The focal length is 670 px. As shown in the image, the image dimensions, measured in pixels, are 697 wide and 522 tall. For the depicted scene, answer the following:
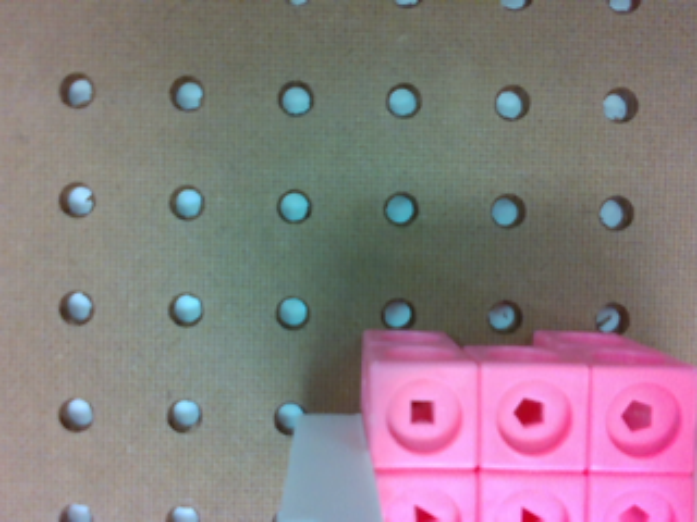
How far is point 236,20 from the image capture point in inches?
5.93

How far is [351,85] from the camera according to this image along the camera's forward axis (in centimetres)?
15.2

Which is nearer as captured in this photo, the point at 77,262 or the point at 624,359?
the point at 624,359

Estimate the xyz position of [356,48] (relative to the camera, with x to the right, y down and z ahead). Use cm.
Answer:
(0.1, -4.8, 15.1)

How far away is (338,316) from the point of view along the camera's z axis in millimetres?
154

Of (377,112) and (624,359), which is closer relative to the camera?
(624,359)

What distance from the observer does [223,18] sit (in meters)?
0.15

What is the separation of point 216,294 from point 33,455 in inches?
2.18

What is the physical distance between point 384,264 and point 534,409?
0.05 m

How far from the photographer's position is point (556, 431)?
0.12 meters

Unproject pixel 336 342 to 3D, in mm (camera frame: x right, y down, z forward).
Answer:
(-3, 19, 154)

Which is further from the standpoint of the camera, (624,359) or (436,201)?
(436,201)

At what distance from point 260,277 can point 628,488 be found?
8.6 cm

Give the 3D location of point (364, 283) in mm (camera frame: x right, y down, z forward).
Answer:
(3, 6, 153)

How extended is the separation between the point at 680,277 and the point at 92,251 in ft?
0.44

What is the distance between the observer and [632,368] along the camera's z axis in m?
0.12

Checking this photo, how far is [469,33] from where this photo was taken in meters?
0.15

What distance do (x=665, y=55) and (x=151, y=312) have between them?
0.13 meters

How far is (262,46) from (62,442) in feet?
0.33

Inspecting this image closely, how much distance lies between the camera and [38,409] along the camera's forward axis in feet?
0.50

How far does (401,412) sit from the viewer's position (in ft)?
0.38
